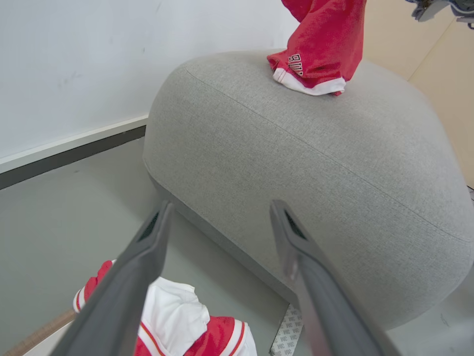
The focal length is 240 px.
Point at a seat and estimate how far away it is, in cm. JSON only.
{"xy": [319, 162], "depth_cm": 32.6}
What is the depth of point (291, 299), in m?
0.454
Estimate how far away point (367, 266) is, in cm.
31.9
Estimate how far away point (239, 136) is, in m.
0.360
